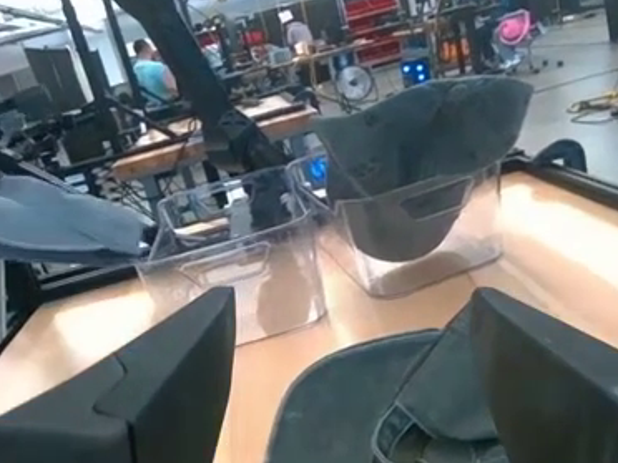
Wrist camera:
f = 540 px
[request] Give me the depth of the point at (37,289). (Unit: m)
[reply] Approximately 0.765 meters.
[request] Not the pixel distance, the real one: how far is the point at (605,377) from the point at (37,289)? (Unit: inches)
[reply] Estimated: 32.2 inches.
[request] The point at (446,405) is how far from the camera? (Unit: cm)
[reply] Around 32.2 centimeters.
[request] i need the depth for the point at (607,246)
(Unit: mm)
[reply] The point at (607,246) sits about 512 millimeters away.
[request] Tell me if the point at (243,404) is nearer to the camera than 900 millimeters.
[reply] Yes
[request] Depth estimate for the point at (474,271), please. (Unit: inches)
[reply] Estimated at 20.9 inches.
